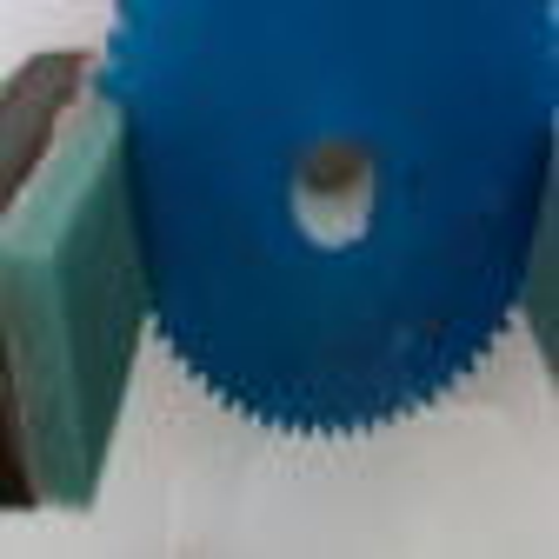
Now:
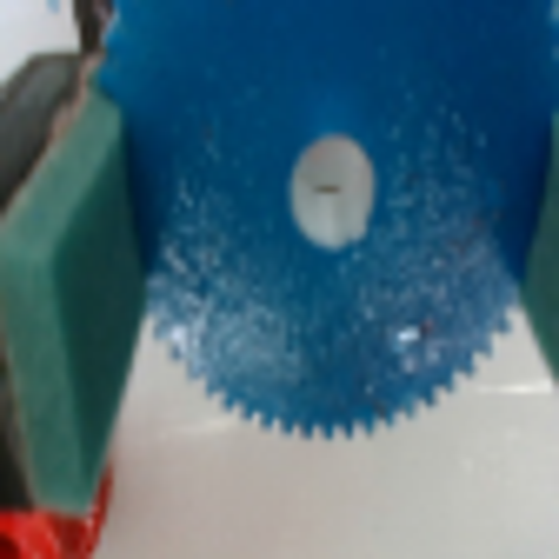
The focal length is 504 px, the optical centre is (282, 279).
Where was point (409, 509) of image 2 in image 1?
out of view
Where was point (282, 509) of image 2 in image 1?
out of view
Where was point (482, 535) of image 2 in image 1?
out of view
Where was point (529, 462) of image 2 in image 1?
out of view
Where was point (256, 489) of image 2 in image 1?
out of view
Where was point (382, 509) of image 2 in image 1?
out of view
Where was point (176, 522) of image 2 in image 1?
out of view
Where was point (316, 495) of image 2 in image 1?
out of view
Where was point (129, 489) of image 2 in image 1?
out of view
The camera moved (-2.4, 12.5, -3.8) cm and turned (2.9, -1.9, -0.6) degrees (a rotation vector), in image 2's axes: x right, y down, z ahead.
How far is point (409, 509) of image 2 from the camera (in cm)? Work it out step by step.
Match in image 1: out of view, so can't triangulate
Estimated depth: about 36.6 cm
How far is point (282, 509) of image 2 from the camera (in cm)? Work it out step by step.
Match in image 1: out of view, so can't triangulate
Estimated depth: about 37.0 cm
